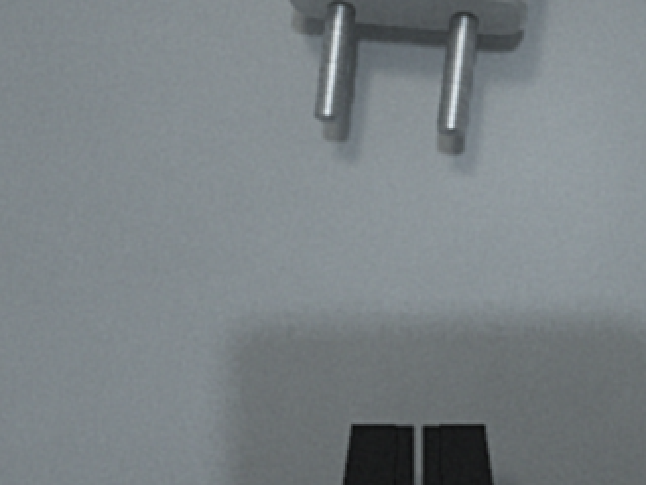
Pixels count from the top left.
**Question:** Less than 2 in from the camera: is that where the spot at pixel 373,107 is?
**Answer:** No.

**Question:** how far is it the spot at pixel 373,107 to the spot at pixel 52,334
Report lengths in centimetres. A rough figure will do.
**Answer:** 7 cm or so.

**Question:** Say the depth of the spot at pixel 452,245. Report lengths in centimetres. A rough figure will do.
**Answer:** 12 cm.

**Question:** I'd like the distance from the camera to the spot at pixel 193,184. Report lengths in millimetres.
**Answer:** Somewhere near 132 mm.

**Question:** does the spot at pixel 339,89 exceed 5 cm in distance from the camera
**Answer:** Yes.

